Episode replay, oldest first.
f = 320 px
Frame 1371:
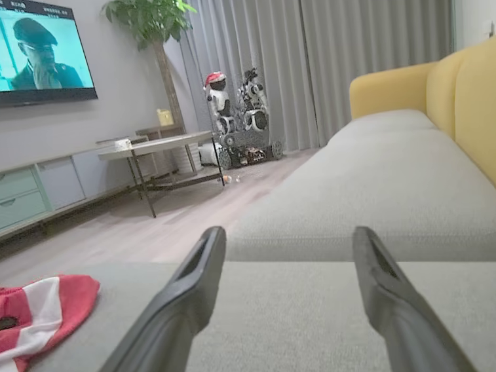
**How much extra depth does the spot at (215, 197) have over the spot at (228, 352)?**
2.13 m

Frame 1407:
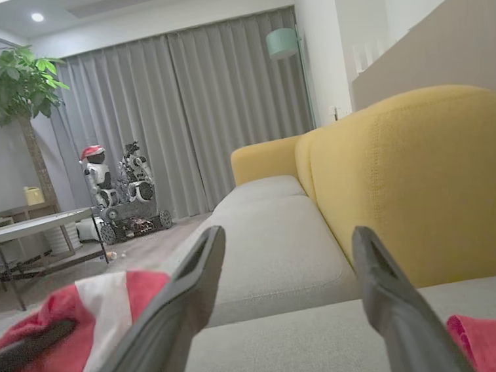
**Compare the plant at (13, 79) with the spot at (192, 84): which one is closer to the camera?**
The plant at (13, 79)

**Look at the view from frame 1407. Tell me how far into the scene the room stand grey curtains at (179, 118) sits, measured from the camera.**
3.88 m

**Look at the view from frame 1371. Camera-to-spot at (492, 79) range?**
0.74 m

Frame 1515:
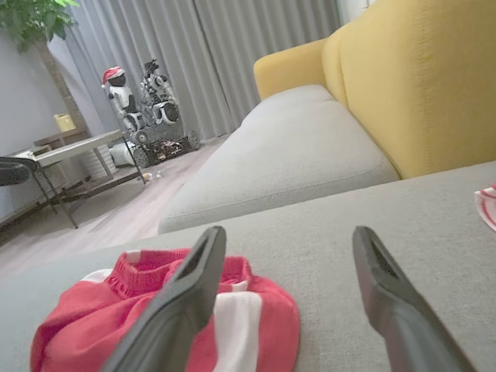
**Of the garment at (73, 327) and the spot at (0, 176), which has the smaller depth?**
The spot at (0, 176)

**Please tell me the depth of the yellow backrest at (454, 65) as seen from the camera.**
0.49 m

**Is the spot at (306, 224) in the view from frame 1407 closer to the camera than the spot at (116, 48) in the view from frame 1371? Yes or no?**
Yes

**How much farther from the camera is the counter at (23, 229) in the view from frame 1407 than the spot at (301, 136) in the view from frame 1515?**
1.04 m

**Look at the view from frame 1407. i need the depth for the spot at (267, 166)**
2.97 m

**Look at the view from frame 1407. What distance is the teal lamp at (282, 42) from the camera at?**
3.26 m

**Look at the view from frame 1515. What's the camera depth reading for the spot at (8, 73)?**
3.04 m

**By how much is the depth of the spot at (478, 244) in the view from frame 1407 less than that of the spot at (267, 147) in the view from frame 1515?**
0.41 m

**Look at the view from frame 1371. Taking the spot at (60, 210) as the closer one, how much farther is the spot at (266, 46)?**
1.44 m

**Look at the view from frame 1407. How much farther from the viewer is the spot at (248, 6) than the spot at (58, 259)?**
0.57 m

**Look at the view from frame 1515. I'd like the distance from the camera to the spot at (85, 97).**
3.90 m

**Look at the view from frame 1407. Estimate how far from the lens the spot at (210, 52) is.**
3.77 m

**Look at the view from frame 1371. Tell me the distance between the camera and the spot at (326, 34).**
3.42 m

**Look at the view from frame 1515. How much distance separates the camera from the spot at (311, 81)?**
2.78 m

